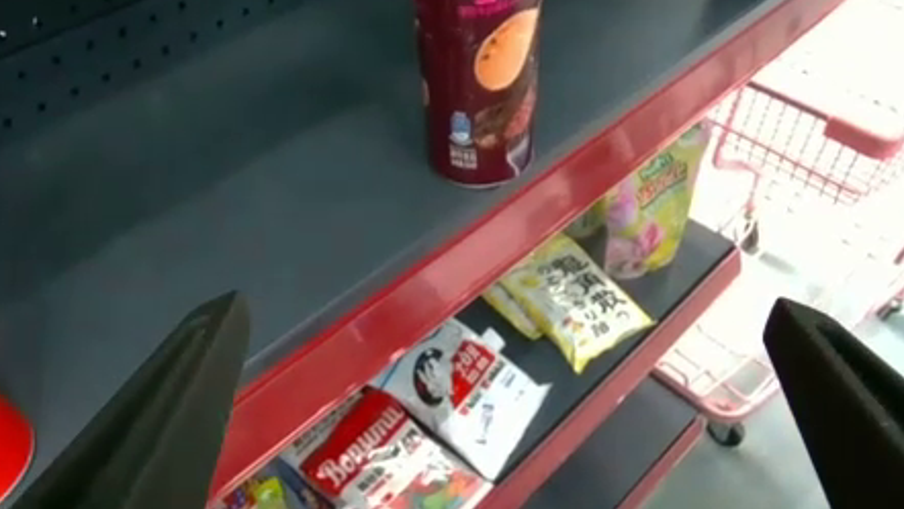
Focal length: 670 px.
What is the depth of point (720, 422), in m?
1.273
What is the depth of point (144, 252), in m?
0.390
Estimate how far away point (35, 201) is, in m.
0.425
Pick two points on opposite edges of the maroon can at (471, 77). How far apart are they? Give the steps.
Physical size ≈ 6.2 cm
Edge pixels: (424, 77), (536, 77)
Size in the image = 536 - 424 = 112 px
